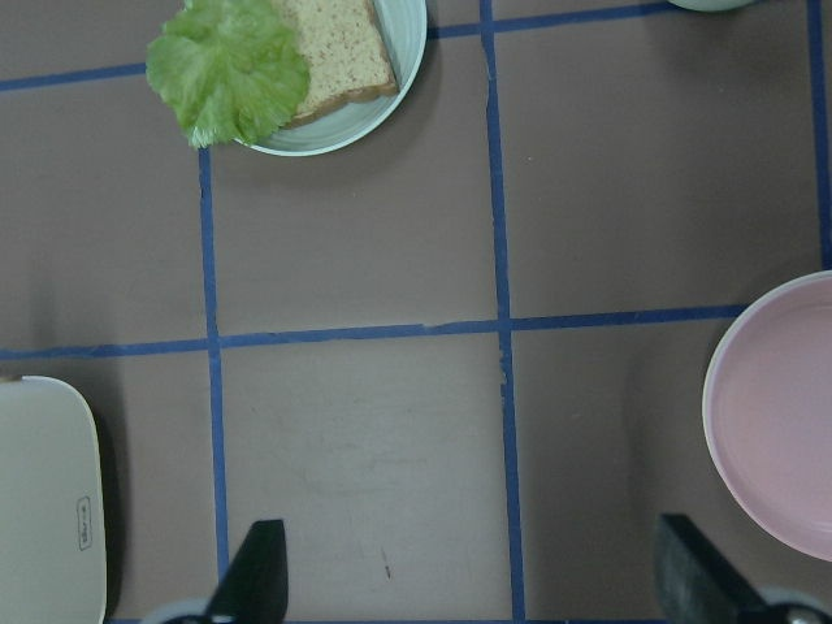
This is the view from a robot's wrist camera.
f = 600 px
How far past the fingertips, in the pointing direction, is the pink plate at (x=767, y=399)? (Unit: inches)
11.3
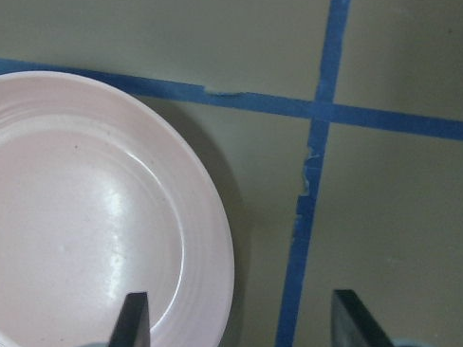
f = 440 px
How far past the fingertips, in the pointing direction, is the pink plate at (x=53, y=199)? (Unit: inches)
3.8
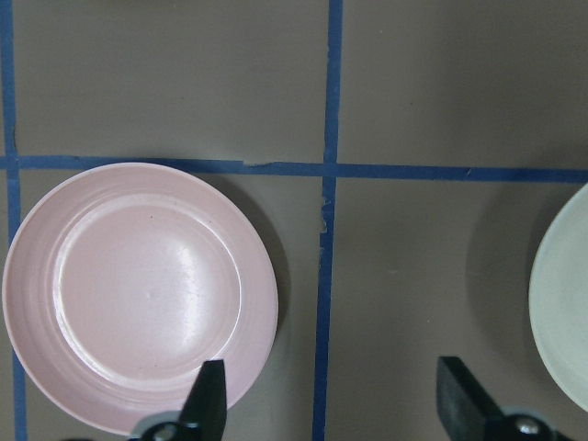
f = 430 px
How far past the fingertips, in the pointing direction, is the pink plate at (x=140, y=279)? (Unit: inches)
6.6
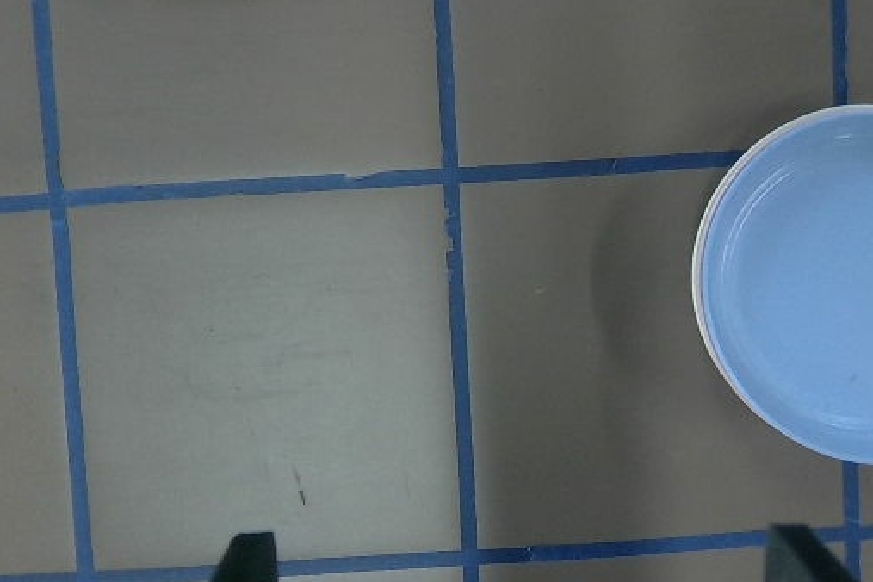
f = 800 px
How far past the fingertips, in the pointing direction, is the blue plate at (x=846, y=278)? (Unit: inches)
13.3
